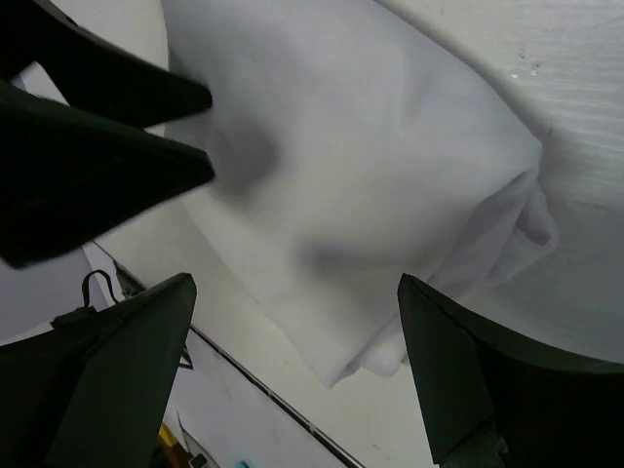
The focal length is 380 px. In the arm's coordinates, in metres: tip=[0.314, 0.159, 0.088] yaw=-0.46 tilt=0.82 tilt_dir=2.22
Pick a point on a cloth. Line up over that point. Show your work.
Cloth: at (371, 163)
Where the gripper would land: (394, 221)
Error right in the picture ≈ -0.017 m
Error up in the picture ≈ 0.025 m
Picture right, in the arm's axes = (cos(yaw), sin(yaw)) = (cos(-0.46), sin(-0.46)) = (0.896, -0.444)
Picture up, in the arm's axes = (-sin(yaw), cos(yaw)) = (0.444, 0.896)
Move = error right * picture right + error up * picture up = -0.017 * (0.896, -0.444) + 0.025 * (0.444, 0.896) = (-0.004, 0.030) m
Target = tip + move = (0.314, 0.159) + (-0.004, 0.030) = (0.310, 0.189) m
Length of the move = sqrt((-0.004)^2 + 0.030^2) = 0.030 m
Already lined up (within 0.02 m)? 0.030 >= 0.02, so no
